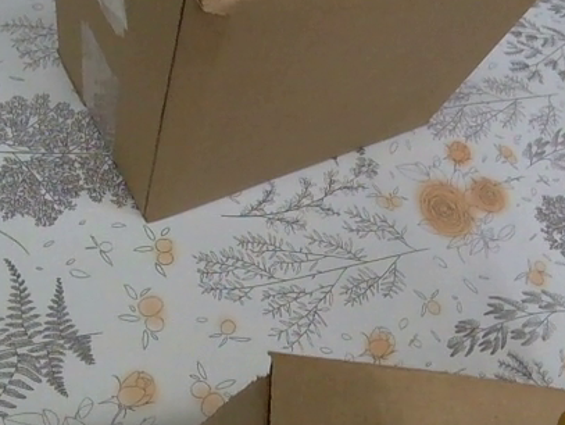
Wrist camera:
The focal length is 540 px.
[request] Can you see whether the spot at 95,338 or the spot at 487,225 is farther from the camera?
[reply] The spot at 487,225.
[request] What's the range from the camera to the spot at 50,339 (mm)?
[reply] 262 millimetres.
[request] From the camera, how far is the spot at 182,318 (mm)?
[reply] 287 millimetres.
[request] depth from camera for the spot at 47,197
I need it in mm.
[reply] 299 millimetres.
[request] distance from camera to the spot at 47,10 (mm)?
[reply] 366 millimetres.
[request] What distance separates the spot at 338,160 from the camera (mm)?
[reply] 375 millimetres.
